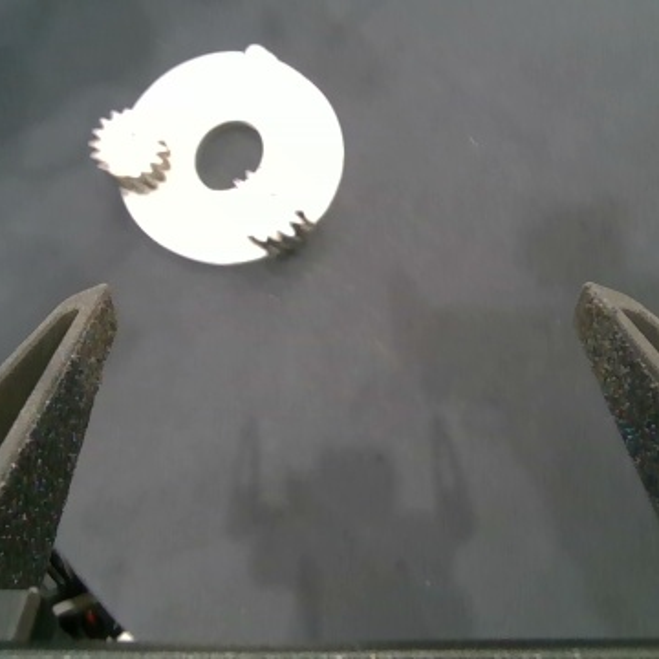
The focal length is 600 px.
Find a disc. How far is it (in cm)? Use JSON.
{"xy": [301, 138], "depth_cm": 36.0}
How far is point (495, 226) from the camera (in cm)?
34.2
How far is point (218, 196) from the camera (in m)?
0.361
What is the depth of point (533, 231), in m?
0.339
